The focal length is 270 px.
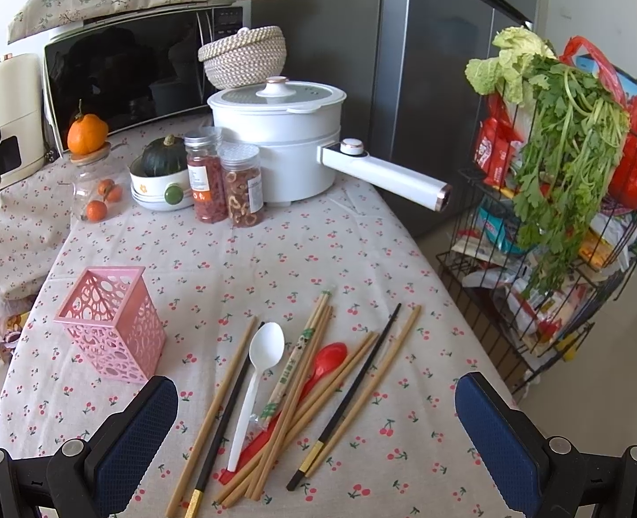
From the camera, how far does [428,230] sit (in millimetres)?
1055

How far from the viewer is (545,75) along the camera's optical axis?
231mm

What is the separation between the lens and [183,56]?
587 mm

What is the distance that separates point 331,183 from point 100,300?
1.462 ft

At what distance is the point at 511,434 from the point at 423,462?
8.67 inches

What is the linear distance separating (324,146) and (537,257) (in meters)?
0.378

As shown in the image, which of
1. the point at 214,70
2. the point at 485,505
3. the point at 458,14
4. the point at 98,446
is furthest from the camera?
the point at 458,14

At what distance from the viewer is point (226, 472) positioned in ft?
0.754

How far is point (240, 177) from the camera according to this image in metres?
0.464

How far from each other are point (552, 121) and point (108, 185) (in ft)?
2.350

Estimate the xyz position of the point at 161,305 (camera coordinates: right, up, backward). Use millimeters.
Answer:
(-201, -57, -382)

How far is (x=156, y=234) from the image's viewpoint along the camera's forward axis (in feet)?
1.627

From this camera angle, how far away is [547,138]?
0.826 feet

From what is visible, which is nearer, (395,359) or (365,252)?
(395,359)

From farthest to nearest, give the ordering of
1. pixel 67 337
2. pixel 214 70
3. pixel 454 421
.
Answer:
pixel 214 70
pixel 67 337
pixel 454 421

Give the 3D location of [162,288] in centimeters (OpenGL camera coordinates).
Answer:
(-21.1, -3.8, -40.7)

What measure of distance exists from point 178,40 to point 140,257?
0.494 m

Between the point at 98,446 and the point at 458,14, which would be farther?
the point at 458,14

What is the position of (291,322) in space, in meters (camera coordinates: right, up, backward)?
(-0.032, -0.074, -0.376)

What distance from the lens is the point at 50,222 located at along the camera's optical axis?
1.880 ft

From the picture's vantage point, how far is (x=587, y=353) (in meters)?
0.699

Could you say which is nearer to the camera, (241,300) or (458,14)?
(241,300)

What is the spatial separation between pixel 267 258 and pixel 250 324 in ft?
0.408
